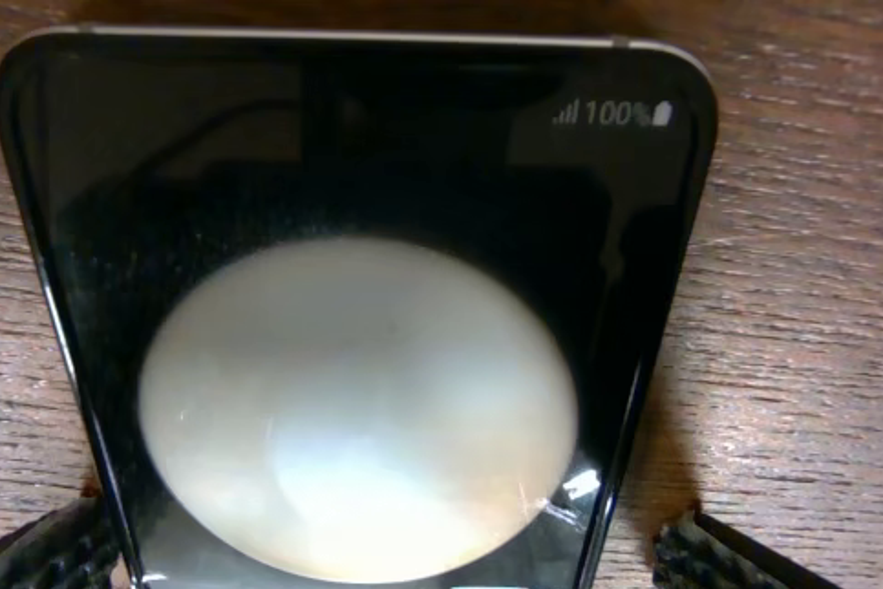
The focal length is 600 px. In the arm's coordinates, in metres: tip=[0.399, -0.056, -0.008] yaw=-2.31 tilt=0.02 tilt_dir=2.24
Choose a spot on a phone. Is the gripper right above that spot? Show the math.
Phone: at (207, 145)
Where the gripper would land: (395, 540)
Gap right in the picture ≈ -0.020 m
Gap up in the picture ≈ 0.063 m
Picture right, in the arm's axes = (cos(yaw), sin(yaw)) = (cos(-2.31), sin(-2.31)) = (-0.674, -0.739)
Picture up, in the arm's axes = (-sin(yaw), cos(yaw)) = (0.739, -0.674)
Move = gap right × picture right + gap up × picture up = -0.020 × (-0.674, -0.739) + 0.063 × (0.739, -0.674) = (0.060, -0.028) m
New position = tip + move = (0.399, -0.056) + (0.060, -0.028) = (0.459, -0.084) m
Distance to move = √(0.060² + (-0.028)²) = 0.066 m
Lined up (within 0.02 m)? 0.066 ≥ 0.02, so no
